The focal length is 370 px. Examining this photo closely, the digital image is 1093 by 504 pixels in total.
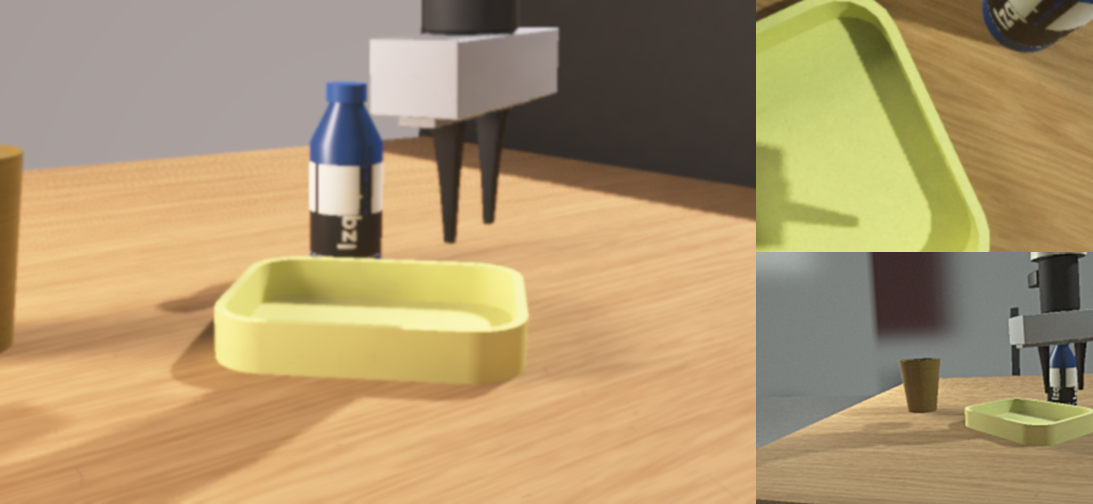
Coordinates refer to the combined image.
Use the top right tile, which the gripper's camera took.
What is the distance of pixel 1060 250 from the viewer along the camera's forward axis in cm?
22.9

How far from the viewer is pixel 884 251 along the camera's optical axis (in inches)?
8.72

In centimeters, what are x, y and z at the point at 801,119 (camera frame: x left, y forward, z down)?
(7.4, 22.2, -0.4)

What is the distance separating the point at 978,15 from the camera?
23.1cm

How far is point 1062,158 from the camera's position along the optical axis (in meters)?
0.231

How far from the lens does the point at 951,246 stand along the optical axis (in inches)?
8.79

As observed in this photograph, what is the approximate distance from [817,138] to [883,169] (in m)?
0.044

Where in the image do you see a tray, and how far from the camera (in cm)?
(811,150), 22.1 cm

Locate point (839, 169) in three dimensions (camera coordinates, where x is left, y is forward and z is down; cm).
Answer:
(5.1, 22.2, 2.6)

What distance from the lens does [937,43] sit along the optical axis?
230 millimetres

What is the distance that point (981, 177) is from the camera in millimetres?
228

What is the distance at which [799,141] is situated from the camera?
221mm
